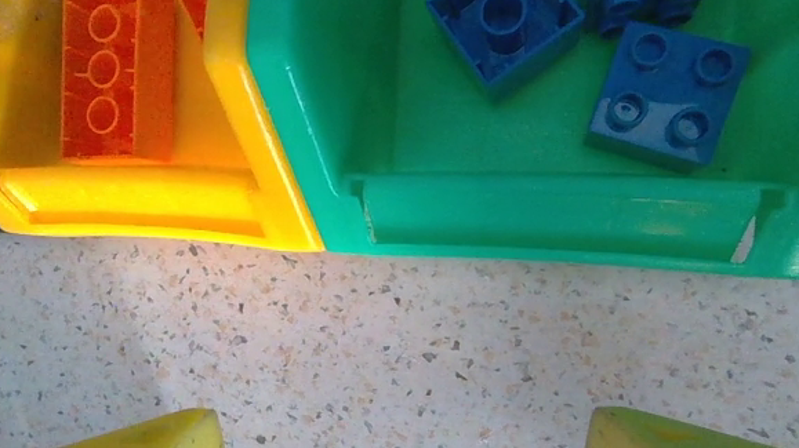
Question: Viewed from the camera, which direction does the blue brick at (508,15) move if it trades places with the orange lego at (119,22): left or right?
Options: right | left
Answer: left

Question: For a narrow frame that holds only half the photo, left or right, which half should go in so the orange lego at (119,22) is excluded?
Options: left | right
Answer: right

